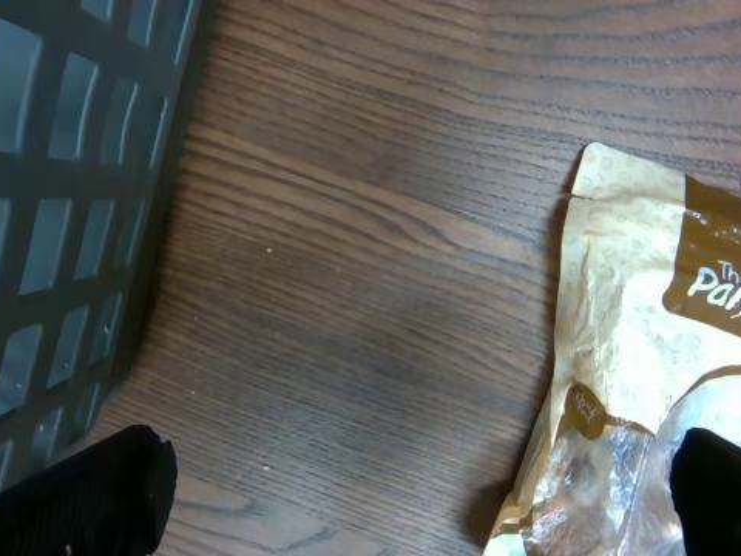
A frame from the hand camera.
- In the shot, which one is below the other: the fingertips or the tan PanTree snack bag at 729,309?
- The fingertips.
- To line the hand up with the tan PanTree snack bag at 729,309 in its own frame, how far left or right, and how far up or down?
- Right: 12.7 centimetres and down: 2.3 centimetres.
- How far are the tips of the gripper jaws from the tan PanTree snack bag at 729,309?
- 16.2 centimetres.
